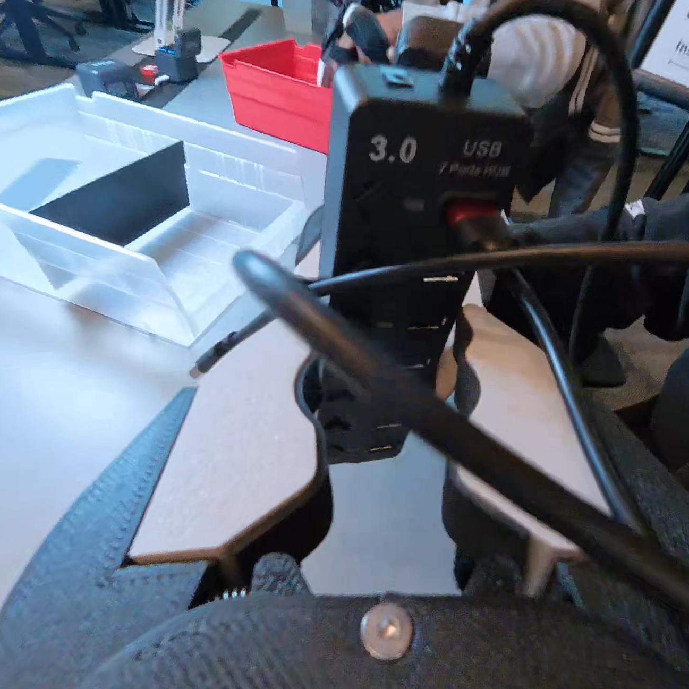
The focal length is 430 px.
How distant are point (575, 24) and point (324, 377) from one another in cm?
11.1

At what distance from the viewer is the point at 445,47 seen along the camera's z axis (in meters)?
0.19

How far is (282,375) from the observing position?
98mm

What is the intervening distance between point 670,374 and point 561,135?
73.4 cm

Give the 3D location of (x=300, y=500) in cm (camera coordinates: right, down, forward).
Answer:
(-0.6, 2.5, 7.1)

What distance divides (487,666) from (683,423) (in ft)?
1.15

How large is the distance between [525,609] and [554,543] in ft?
0.04

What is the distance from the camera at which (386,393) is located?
0.06 metres

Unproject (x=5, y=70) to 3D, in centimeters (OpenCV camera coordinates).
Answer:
(-191.6, -156.9, 267.3)

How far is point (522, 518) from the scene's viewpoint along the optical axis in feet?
0.21

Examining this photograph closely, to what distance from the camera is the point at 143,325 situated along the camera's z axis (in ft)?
1.27

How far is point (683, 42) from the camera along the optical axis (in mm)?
518

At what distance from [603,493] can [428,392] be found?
3.4cm

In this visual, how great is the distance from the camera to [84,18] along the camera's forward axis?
3.53 metres

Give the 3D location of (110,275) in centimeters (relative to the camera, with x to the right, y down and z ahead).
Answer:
(-17.2, -5.2, 34.4)

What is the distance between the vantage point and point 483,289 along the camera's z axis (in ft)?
0.66

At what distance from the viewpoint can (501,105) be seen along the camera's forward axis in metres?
0.09
